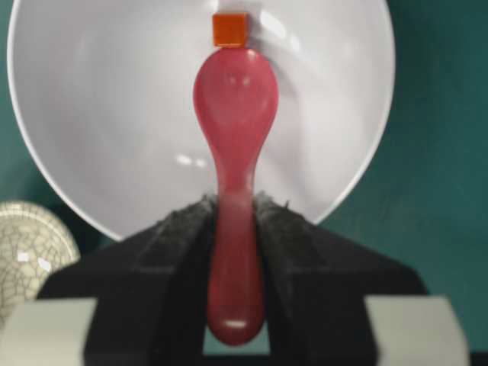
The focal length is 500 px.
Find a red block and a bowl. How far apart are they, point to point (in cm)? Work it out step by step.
Red block: pixel (229, 28), depth: about 23.4 cm
Bowl: pixel (327, 137), depth: about 23.9 cm
Offset across the image: about 6.9 cm
Depth offset = 23.9 - 23.4 = 0.5 cm
Straight-line distance = sqrt(offset across the image^2 + depth offset^2) = sqrt(6.9^2 + 0.5^2) = 6.9 cm
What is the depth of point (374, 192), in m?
0.29
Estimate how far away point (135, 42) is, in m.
0.25
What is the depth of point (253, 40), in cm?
25.3
